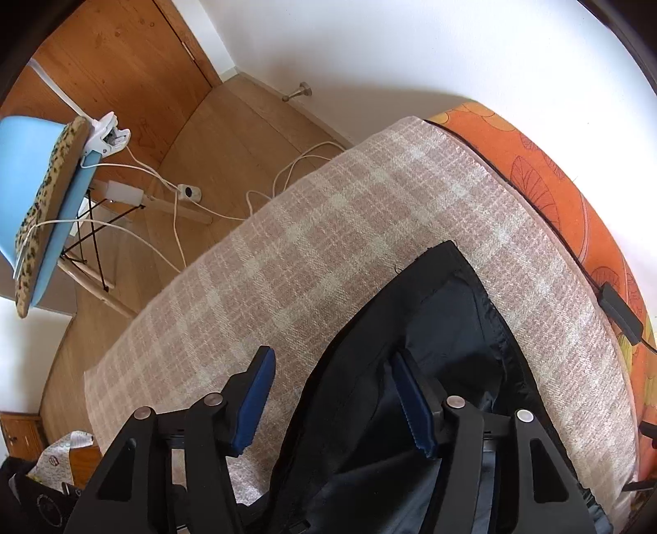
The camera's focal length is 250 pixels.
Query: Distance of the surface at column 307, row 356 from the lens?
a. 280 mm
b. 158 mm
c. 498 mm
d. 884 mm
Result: b
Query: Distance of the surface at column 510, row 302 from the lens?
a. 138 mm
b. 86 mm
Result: a
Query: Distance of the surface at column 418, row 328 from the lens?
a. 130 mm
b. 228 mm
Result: a
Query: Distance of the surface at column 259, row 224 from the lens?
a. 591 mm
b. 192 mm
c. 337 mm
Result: b
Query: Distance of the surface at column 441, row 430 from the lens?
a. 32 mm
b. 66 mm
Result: b
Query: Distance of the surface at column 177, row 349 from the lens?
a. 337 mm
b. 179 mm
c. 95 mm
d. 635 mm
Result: b
